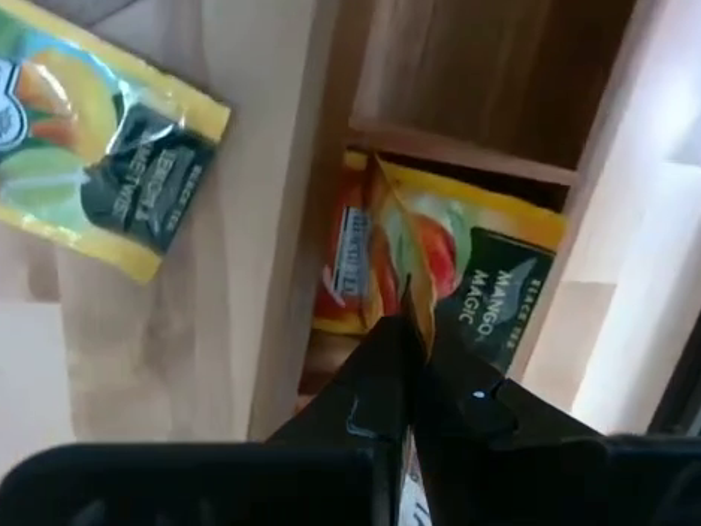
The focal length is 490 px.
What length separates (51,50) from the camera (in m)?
0.133

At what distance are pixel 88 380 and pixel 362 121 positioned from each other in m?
0.135

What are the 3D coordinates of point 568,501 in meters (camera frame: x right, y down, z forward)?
(0.019, 0.021, 0.041)

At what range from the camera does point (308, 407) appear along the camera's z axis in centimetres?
6.7

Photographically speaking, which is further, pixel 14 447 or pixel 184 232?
pixel 14 447

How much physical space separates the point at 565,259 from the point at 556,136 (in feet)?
0.171

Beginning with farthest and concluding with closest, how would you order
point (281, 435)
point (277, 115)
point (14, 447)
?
point (14, 447) > point (277, 115) > point (281, 435)

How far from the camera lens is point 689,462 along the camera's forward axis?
0.112ft

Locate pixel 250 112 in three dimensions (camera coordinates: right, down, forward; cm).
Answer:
(-3.1, -4.7, 15.4)

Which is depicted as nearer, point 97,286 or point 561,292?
point 97,286

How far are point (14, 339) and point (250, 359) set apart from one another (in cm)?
8.0

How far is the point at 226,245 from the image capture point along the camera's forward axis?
0.557ft

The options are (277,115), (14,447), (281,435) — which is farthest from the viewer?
(14,447)

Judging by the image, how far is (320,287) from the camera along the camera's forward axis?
0.181m

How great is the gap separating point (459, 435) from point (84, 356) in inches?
6.09

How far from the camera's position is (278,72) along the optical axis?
151 millimetres

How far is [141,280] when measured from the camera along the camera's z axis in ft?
0.551

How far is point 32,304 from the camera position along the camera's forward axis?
0.543ft

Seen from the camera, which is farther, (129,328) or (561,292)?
(561,292)

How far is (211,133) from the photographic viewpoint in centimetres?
15.1

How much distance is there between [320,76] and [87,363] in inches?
5.12

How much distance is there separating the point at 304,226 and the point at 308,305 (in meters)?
0.031

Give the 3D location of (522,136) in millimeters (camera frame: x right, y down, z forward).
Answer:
(62, -46, 174)
